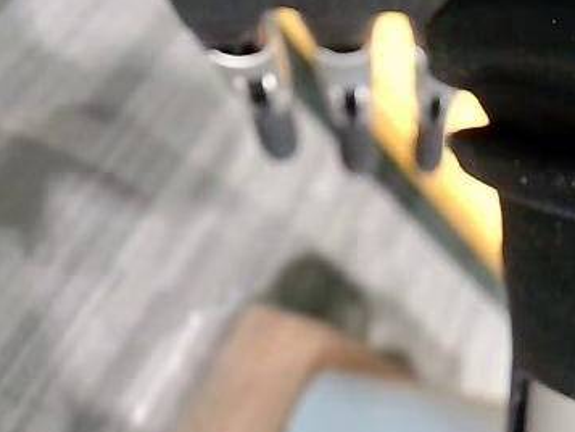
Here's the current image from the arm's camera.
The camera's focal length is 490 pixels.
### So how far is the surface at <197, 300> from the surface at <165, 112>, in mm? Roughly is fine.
The distance is about 213 mm.

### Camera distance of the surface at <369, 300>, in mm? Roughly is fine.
The depth is 725 mm.

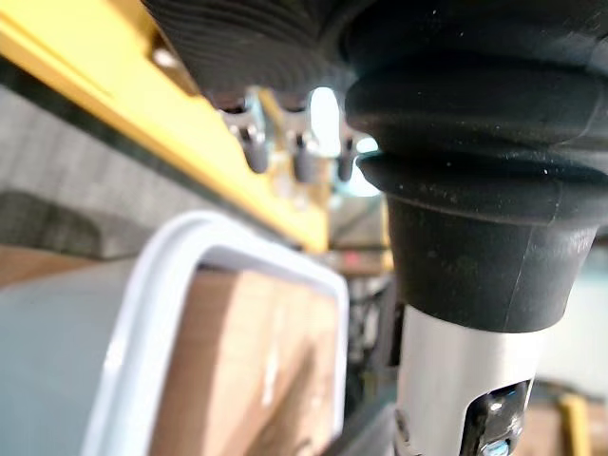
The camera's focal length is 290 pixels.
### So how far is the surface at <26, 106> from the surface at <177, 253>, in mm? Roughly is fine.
The distance is about 514 mm.

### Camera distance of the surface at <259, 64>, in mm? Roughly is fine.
The depth is 77 mm.

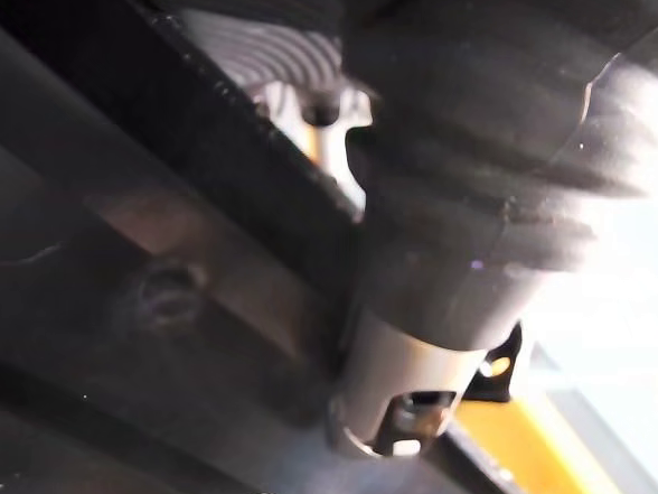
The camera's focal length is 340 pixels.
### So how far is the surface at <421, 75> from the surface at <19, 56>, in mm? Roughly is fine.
The distance is about 92 mm.

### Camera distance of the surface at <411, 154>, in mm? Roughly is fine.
The depth is 65 mm.

